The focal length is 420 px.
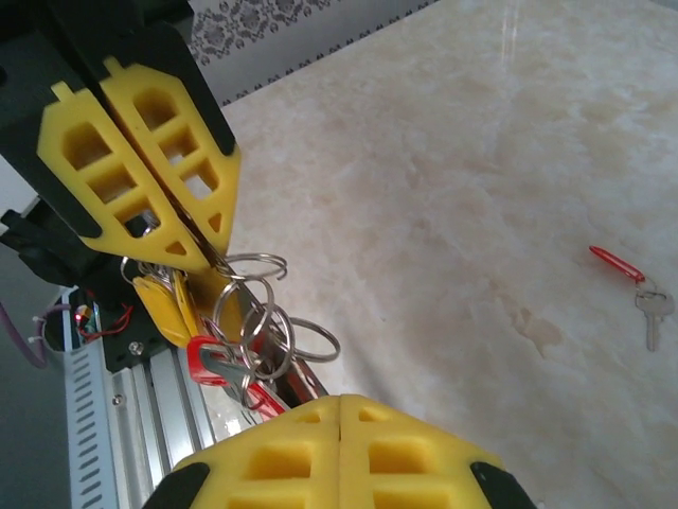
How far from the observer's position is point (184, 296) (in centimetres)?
16.0

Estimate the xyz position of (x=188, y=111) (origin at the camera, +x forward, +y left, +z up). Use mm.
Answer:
(122, 45, 43)

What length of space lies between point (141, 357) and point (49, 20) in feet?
1.183

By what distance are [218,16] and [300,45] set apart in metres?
0.139

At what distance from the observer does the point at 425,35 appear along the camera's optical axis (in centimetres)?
61.7

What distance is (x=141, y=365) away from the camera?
407 millimetres

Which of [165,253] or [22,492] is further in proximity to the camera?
[22,492]

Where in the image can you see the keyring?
(284, 341)

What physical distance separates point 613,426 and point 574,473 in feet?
0.146

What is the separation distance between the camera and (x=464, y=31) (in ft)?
1.971

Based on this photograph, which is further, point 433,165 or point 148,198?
point 433,165

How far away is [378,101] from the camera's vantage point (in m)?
0.554

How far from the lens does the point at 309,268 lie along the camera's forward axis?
16.78 inches

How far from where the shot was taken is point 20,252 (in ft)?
1.128

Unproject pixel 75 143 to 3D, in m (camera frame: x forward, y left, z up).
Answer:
(0.109, 0.070, 0.030)

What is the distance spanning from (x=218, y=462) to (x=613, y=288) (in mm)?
376

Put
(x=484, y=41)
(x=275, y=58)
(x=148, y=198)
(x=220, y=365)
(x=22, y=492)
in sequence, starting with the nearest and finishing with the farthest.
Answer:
(x=148, y=198)
(x=220, y=365)
(x=22, y=492)
(x=484, y=41)
(x=275, y=58)

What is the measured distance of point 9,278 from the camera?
1.706ft
